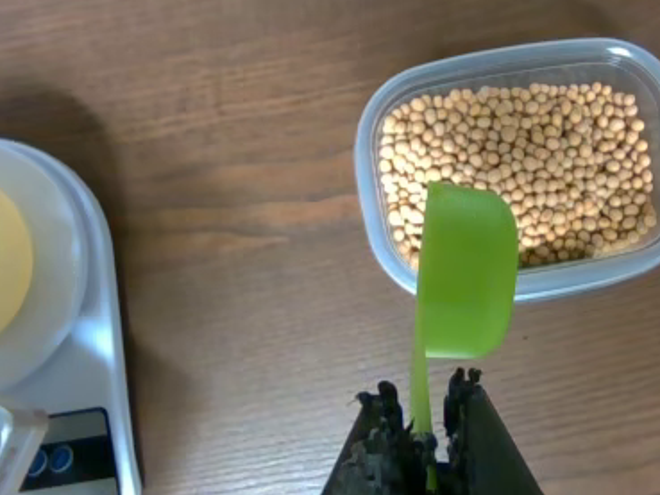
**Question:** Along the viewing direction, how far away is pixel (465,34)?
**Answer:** The range from the camera to pixel (465,34) is 35.1 centimeters.

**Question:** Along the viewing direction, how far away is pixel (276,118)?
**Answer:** The range from the camera to pixel (276,118) is 36.2 centimeters.

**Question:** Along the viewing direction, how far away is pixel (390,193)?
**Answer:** The range from the camera to pixel (390,193) is 28.5 centimeters.

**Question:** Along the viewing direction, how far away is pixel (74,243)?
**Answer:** The range from the camera to pixel (74,243) is 33.2 centimeters.

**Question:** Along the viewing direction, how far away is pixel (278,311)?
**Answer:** The range from the camera to pixel (278,311) is 34.8 centimeters.

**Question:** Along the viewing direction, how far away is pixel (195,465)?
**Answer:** The range from the camera to pixel (195,465) is 34.5 centimeters.

